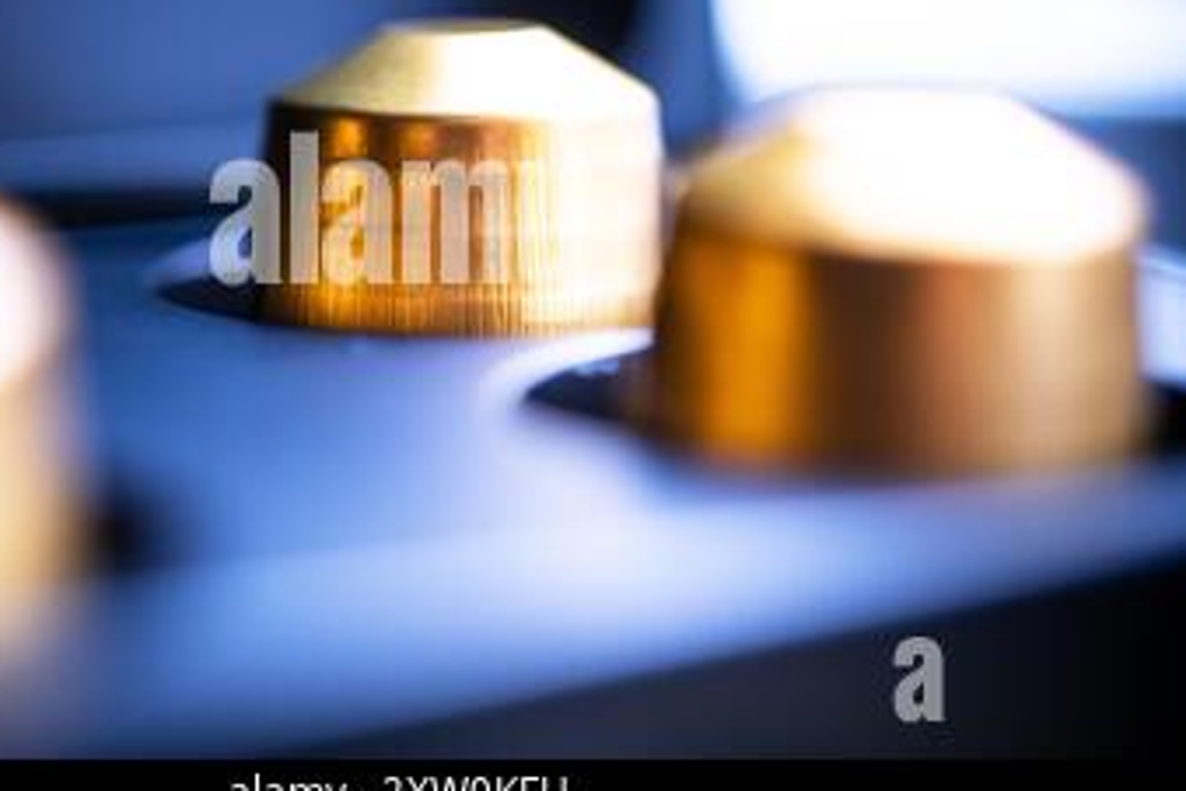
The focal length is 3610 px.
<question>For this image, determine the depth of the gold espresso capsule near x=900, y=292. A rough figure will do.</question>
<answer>0.21 metres.</answer>
